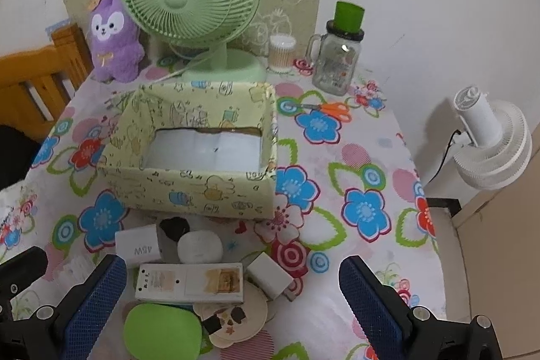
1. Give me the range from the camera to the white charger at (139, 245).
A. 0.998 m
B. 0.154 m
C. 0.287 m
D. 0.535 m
C. 0.287 m
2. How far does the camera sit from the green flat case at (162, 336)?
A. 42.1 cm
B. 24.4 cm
B. 24.4 cm
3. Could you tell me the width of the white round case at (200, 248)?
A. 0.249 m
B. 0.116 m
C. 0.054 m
C. 0.054 m
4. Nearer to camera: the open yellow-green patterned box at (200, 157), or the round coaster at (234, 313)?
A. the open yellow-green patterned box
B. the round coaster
B. the round coaster
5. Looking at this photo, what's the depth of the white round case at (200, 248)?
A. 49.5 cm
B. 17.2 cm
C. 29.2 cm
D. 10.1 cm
C. 29.2 cm
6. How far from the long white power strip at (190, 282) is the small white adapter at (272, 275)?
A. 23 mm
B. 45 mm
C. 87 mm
C. 87 mm
